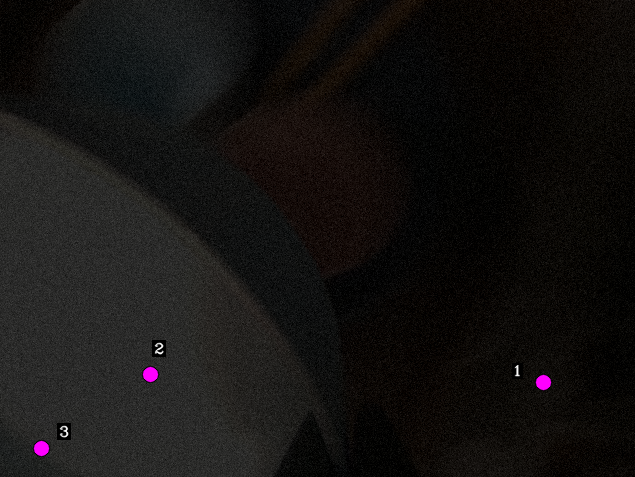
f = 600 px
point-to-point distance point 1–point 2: 249 millimetres
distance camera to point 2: 141 millimetres
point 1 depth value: 323 millimetres
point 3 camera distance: 144 millimetres
